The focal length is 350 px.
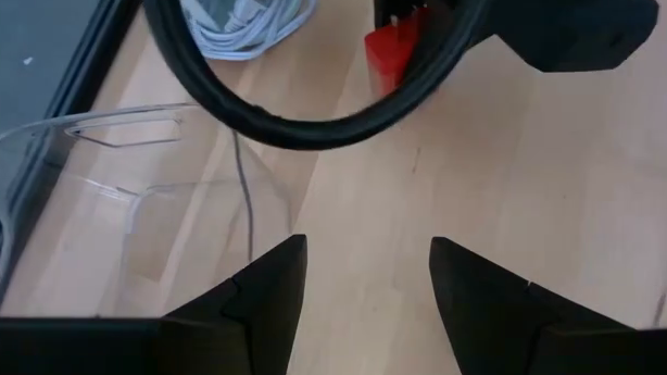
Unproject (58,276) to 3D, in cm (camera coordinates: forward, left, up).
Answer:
(30.3, 24.0, -7.7)

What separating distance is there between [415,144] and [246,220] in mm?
145

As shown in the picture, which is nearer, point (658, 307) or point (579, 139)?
point (658, 307)

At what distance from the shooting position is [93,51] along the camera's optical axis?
34.0 cm

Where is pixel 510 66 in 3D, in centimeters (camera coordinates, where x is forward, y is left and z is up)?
(26.7, -13.5, 9.2)

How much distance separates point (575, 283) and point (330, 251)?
162mm

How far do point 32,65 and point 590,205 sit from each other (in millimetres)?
516

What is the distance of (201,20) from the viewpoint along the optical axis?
289 millimetres

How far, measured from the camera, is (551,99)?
25.4 centimetres

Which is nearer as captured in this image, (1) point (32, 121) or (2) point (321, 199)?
(2) point (321, 199)

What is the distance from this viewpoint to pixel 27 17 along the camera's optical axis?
1.250 feet

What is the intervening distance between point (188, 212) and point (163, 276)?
0.179ft

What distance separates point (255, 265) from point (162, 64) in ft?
1.058

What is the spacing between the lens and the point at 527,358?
0.196 ft

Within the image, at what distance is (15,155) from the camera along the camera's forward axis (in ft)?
1.096

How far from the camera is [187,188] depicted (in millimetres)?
297

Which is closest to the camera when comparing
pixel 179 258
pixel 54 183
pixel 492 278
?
pixel 492 278

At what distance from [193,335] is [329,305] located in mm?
220

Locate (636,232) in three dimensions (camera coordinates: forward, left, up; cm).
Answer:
(22.3, -19.4, -2.9)

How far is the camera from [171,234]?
290 mm

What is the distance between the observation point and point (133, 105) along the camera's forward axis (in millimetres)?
331

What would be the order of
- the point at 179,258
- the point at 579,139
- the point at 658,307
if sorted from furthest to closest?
the point at 179,258 → the point at 579,139 → the point at 658,307

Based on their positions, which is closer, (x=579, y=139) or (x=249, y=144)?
(x=579, y=139)
